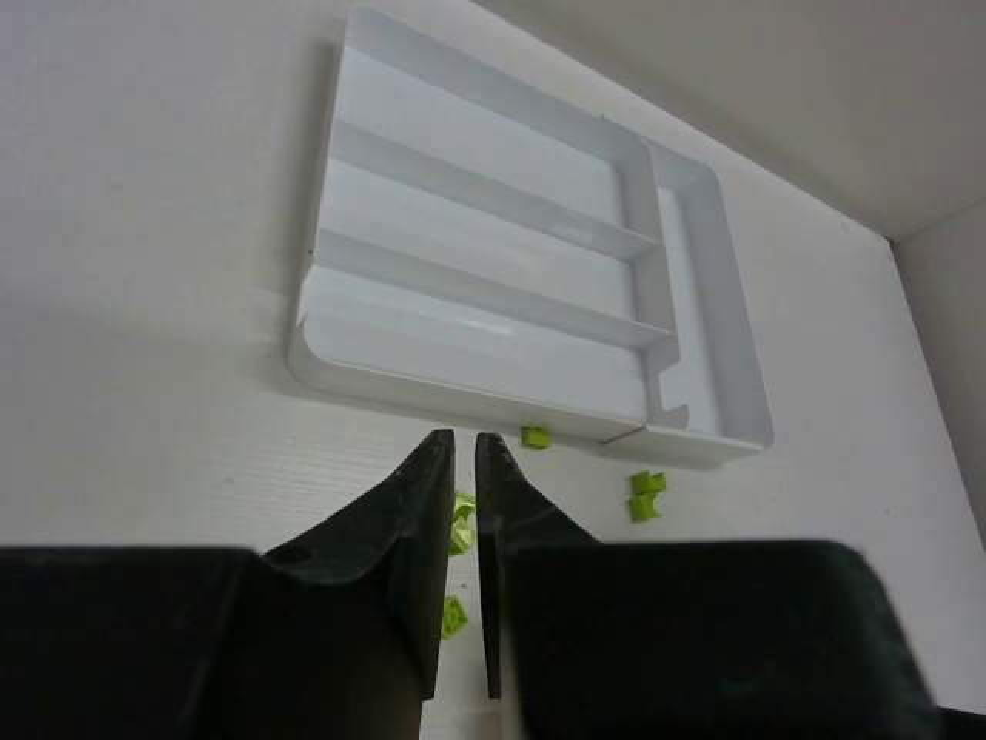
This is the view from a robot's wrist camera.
(1) Which way would a fan aimed from the small green brick at <456, 617> at the lime green brick at <649, 481> push the air, left or right as seen by the camera?
Solution: right
(2) Slicing the image top to bottom at a point between the lime green brick at <649, 481> and the small green brick at <456, 617>, would the lime green brick at <649, 481> be in the left or right half?
Solution: right
